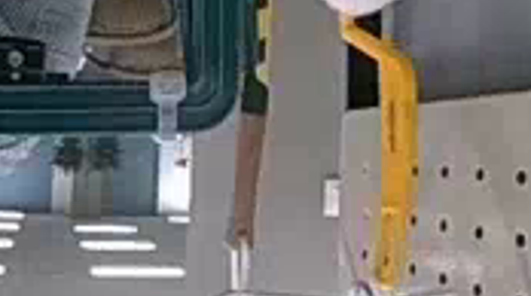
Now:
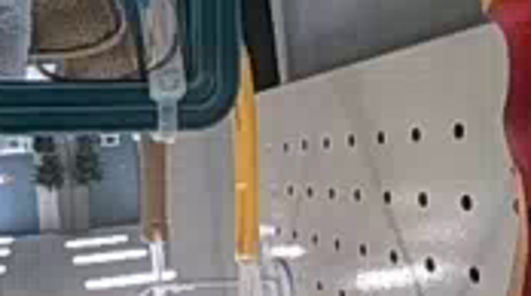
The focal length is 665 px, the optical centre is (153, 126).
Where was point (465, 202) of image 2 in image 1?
out of view
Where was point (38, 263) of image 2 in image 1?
[45, 243]
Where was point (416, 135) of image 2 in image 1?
out of view
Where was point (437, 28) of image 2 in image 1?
out of view
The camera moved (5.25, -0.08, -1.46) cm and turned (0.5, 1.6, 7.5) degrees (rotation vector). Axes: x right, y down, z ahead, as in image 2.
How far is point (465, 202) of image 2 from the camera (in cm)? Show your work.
In image 1: out of view, so can't triangulate
Estimated depth ≈ 26.8 cm
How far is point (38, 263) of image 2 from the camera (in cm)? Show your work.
In image 1: (45, 243)
Lens distortion: small
Without the rotation = (45, 243) rotated by (-0.5, -1.6, -7.5) degrees = (42, 264)
Parallax in x = 42 - 38 = 4 px, too small to triangulate
Estimated depth ≈ 406.3 cm
